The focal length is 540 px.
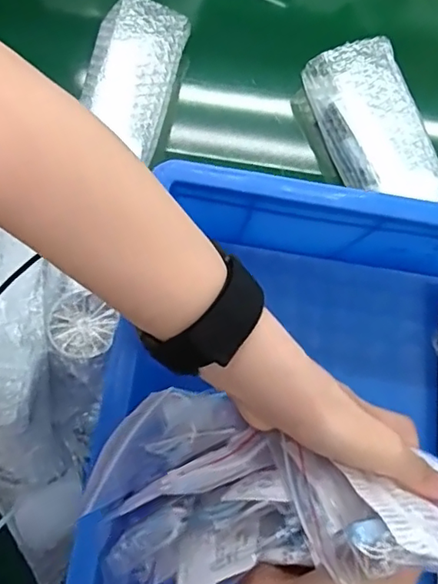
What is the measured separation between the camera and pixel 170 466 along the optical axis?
327 millimetres

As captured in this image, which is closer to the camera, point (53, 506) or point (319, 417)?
point (319, 417)

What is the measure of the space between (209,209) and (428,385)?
0.263 meters

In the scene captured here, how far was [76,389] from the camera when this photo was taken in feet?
1.356

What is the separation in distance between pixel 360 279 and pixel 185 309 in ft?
0.986

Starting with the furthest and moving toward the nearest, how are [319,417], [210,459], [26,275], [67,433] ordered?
[67,433] → [26,275] → [210,459] → [319,417]

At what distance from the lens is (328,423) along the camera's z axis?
0.274 metres

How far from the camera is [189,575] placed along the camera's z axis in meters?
0.316

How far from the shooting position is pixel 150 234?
22.9 centimetres

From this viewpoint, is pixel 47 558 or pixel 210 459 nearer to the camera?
pixel 210 459

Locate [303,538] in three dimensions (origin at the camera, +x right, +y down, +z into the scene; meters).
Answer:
(0.043, 0.123, 0.306)

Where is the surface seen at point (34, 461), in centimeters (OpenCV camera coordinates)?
(-12.0, 10.7, 37.5)

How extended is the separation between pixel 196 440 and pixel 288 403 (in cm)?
7.8

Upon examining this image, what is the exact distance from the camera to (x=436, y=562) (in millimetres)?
261

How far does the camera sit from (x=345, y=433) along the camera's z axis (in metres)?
0.276

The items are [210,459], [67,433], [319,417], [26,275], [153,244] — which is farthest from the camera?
[67,433]

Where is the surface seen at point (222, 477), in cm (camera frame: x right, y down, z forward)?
(0.1, 9.8, 31.8)

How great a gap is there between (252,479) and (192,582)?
0.060 meters

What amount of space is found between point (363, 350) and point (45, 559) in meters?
0.309

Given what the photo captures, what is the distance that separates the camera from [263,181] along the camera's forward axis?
370 mm

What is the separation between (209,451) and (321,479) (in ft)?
0.209

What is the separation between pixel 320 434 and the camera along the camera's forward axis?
27.6 centimetres
